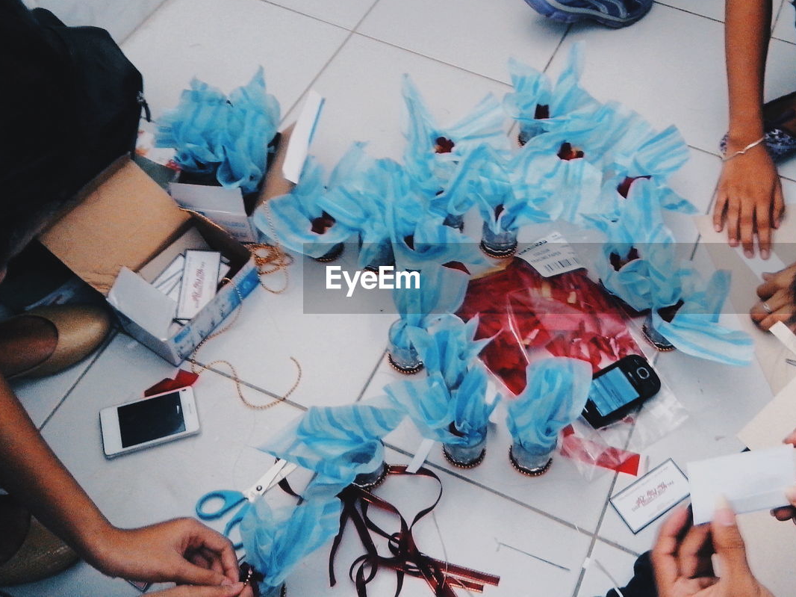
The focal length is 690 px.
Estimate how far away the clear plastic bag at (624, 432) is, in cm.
103.3
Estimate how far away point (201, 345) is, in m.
1.17
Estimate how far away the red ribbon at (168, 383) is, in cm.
107.1
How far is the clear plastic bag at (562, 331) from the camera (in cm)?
112.0
